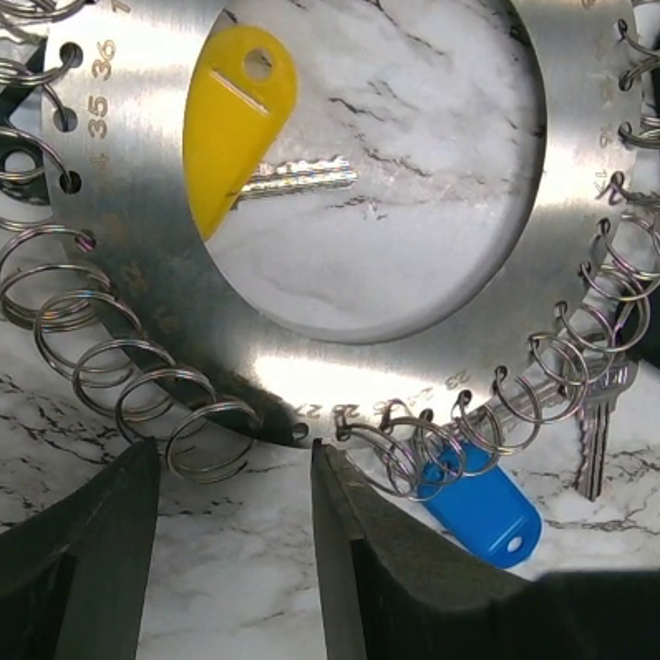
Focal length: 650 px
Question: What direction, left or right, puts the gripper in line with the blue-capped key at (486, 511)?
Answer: Right.

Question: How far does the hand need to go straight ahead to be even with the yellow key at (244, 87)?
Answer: Around 1.9 inches.

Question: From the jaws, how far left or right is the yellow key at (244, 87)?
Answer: 0.1 inches to the right.

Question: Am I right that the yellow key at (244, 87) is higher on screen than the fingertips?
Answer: Yes.

